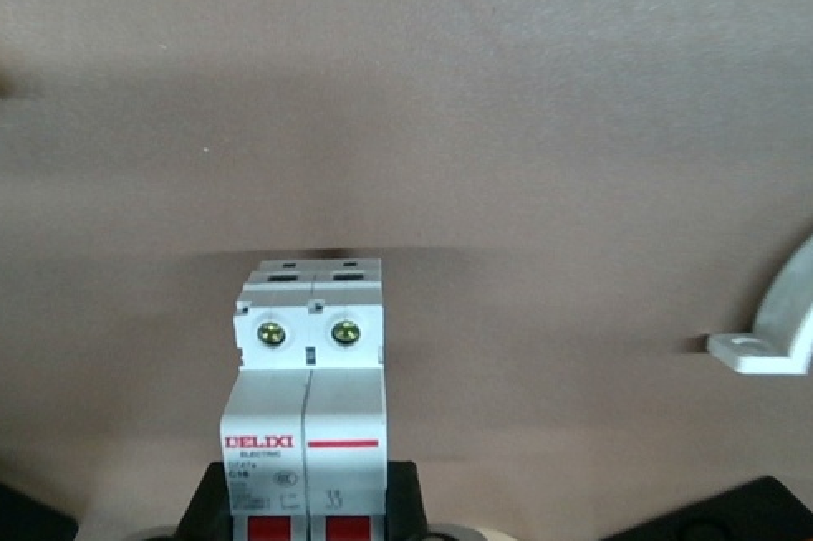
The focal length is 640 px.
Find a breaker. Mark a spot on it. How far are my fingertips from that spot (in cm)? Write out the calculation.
Where the fingertips would meet: at (311, 495), depth ~ 16.4 cm
Breaker: at (303, 424), depth ~ 13.7 cm
Ahead = object depth - fingertip depth = 13.7 - 16.4 = -2.7 cm
Right of the fingertips ~ 0.0 cm
Down from the fingertips ~ -2.5 cm
Distance = sqrt(ahead**2 + right**2 + down**2) = sqrt((-2.7)**2 + 0.0**2 + (-2.5)**2) = 3.7 cm
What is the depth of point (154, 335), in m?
0.218
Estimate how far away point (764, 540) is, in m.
0.215
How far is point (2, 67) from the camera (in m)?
0.192
